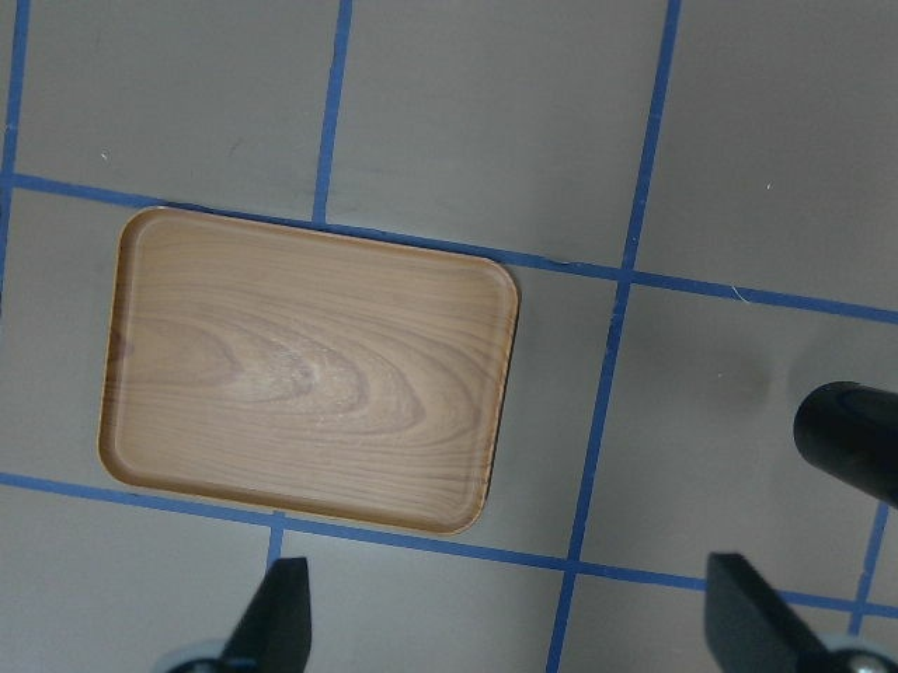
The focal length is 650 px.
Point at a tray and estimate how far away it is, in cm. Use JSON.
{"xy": [300, 370], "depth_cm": 51.6}
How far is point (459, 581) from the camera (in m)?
0.536
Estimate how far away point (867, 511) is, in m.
0.529
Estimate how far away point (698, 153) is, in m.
0.499
